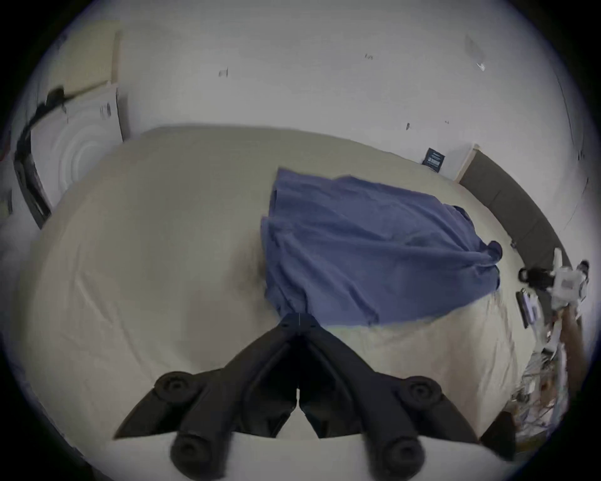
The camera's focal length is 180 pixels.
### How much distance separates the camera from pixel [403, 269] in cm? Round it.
25

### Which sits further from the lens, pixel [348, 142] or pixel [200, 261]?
pixel [348, 142]

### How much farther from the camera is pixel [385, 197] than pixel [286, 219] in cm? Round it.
11

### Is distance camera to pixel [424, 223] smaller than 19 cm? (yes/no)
No

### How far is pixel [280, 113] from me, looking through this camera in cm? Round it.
71

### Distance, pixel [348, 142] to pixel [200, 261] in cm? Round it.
82

